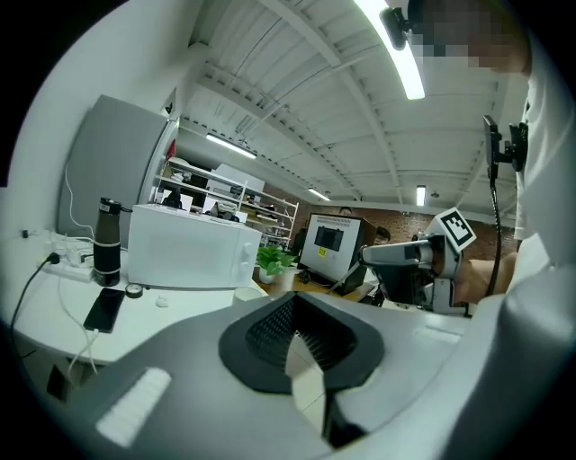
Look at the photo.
What is the distance between the surface at (203, 123) and the surface at (378, 121), measured point to point? In m, please. No need to be exact. Format: JSON
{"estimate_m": 3.5}

Depth to the surface at (225, 165), please. In m, please. No need to be exact. Format: JSON
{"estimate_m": 3.8}

Could you estimate how far the surface at (203, 123) is from the camera? In m, please. No need to be exact. Format: JSON
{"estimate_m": 2.3}

Okay, the surface at (336, 134) versus the surface at (243, 280): which one's closer to the camera? Format: JSON
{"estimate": "surface at (243, 280)"}

Camera-to-surface at (382, 265) range? In m, please. No need to be exact. Format: JSON
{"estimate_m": 0.2}

For this image, determine the depth of the surface at (400, 214). In m, please. No need to be exact. Format: JSON
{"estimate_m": 3.7}

dist the surface at (400, 214) to the surface at (382, 265)? In m, please. No need to be exact. Format: JSON
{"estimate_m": 4.9}

